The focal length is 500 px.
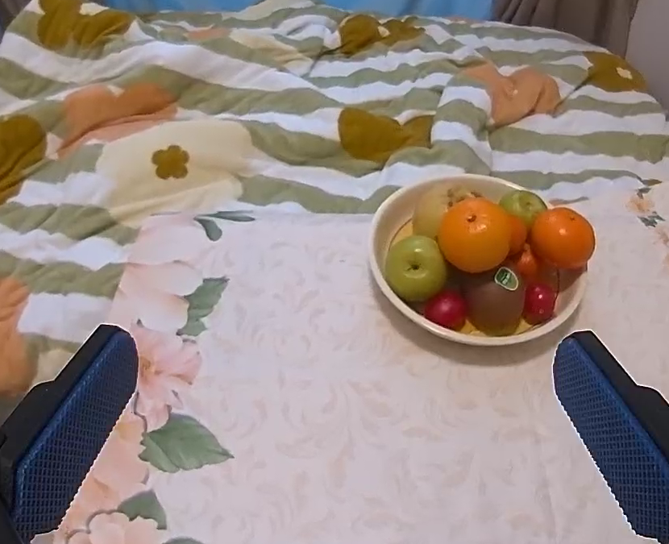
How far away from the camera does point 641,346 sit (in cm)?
38.5

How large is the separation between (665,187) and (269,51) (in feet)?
2.874

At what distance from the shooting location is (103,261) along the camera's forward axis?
27.69 inches

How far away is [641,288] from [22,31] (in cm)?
126.8

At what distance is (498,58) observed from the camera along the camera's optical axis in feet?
3.606

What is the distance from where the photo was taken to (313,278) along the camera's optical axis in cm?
45.0

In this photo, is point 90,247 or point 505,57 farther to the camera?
point 505,57

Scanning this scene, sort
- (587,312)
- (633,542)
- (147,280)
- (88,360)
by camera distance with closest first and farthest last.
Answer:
(88,360) < (633,542) < (587,312) < (147,280)

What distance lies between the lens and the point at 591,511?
300 millimetres

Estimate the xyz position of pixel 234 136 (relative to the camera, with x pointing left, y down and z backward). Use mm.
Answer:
(175, -233, -832)

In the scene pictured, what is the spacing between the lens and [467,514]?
1.016 feet

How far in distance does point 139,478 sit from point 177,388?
0.268 feet

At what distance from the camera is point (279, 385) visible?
380mm

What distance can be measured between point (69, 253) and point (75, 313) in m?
0.132

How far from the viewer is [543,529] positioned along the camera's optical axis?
0.296m

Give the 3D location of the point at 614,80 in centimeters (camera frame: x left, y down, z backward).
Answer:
(-70.2, -45.3, -102.7)

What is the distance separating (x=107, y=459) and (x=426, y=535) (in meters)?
0.235

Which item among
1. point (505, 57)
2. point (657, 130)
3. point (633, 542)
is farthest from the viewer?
point (505, 57)

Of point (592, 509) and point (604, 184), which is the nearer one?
point (592, 509)

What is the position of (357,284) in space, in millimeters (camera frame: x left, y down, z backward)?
(-20, 11, -445)

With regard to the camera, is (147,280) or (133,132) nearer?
(147,280)

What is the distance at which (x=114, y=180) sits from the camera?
30.65 inches

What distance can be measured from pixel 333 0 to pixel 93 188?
1075 mm
